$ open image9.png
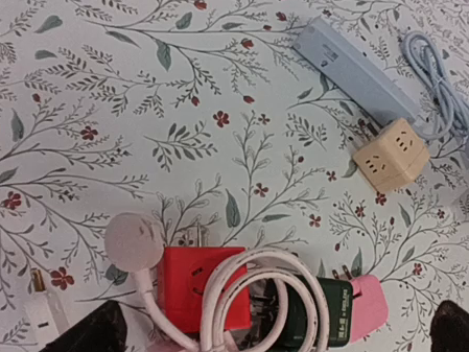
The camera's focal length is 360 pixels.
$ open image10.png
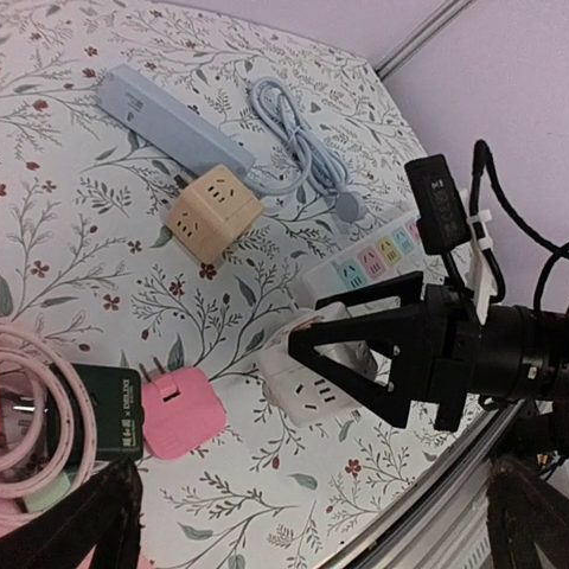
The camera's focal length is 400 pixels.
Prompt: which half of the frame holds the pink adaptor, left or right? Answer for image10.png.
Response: left

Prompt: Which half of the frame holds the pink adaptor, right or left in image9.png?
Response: right

